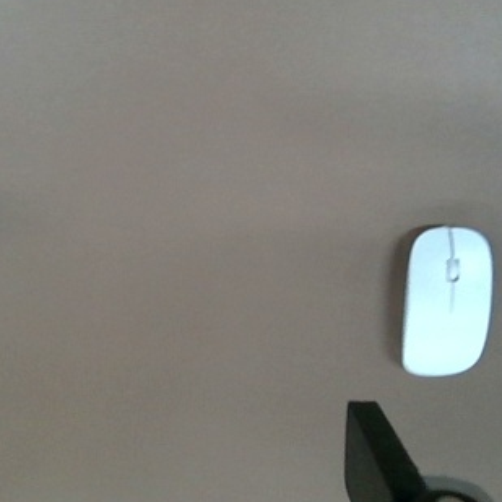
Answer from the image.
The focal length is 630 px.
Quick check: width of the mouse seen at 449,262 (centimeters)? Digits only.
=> 5.9
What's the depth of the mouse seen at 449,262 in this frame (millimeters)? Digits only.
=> 429
